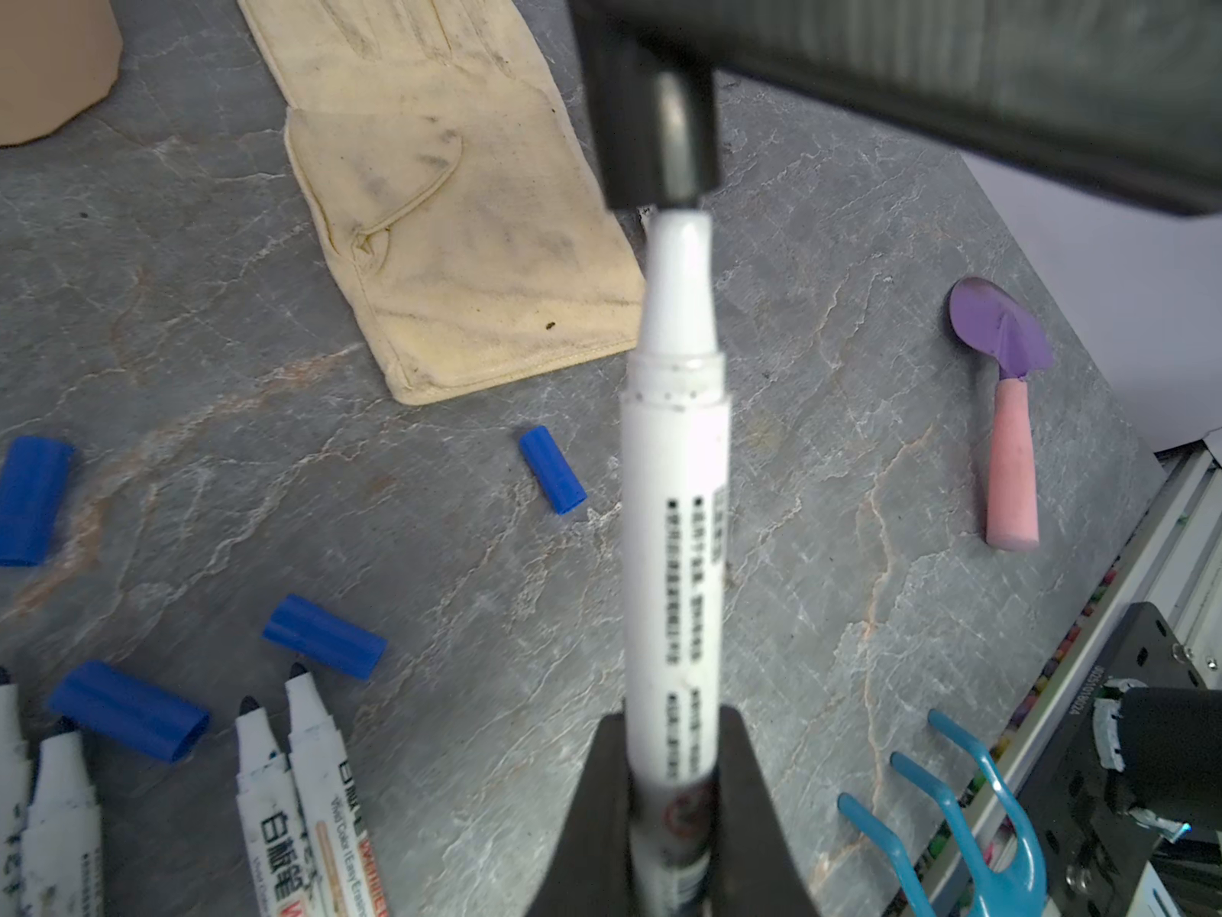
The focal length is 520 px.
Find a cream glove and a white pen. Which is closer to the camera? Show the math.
Cream glove: at (483, 265), depth ≈ 23.3 cm
White pen: at (676, 406), depth ≈ 5.8 cm
Comparison: 5.8 < 23.3
Closer: white pen
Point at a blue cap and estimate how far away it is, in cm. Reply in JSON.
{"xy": [101, 698], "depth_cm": 14.2}
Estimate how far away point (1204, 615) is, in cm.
37.7
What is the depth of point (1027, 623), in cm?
30.4
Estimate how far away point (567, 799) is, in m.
0.186
